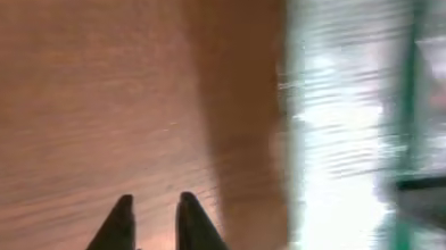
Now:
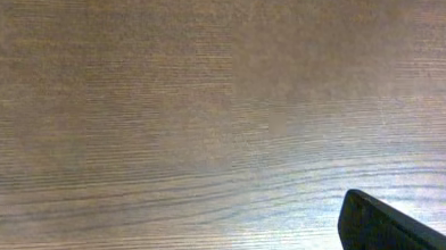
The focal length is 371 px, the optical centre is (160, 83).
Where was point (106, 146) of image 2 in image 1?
[0, 160]
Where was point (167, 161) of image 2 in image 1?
[76, 170]
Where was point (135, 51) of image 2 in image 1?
[28, 48]
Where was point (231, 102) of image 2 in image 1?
[143, 98]
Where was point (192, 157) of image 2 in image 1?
[104, 162]
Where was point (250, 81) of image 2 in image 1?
[162, 73]
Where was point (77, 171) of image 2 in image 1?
out of view
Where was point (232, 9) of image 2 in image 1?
out of view
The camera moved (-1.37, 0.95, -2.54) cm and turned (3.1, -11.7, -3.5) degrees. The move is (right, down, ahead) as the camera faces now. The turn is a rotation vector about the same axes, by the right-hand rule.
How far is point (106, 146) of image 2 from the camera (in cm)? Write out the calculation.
In image 1: (0, 160)
Lens distortion: small
With the camera's turn undone = (0, 160) rotated by (-3.1, 11.7, 3.5) degrees = (78, 168)
Shift in x = 78 - 106 = -28 px
Pixels from centre = 78 - 160 = -82 px
Depth = (focal length × move right - pixels from centre × move ahead) / shift = (371 × (-1.37) - (-82) × (-2.54)) / (-28) = (-508.27 - 208.28) / (-28) = -716.55 / (-28) = 25.6 cm
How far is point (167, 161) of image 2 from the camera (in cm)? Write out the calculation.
In image 1: (76, 170)
Lens distortion: small
With the camera's turn undone = (76, 170) rotated by (-3.1, 11.7, 3.5) degrees = (147, 186)
Shift in y = 186 - 161 = 25 px
Pixels from centre = 186 - 83 = 103 px
Depth = (focal length × move down - pixels from centre × move ahead) / shift = (371 × 0.95 - 103 × (-2.54)) / 25 = (352.45 - (-261.62)) / 25 = 614.07 / 25 = 24.6 cm
